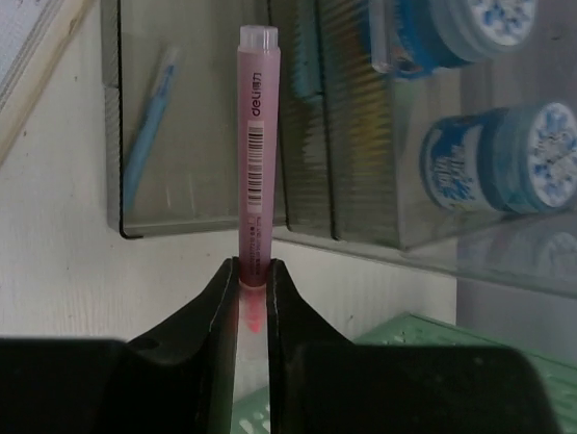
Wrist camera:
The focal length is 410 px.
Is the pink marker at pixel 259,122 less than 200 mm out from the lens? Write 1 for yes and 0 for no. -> 1
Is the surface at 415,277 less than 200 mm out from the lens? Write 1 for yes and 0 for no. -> 0
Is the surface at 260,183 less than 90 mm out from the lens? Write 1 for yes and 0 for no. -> 0
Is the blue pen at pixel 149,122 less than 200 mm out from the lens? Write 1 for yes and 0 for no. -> 0
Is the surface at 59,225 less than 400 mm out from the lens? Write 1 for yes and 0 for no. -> 1
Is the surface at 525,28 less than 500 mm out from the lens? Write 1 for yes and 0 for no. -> 1
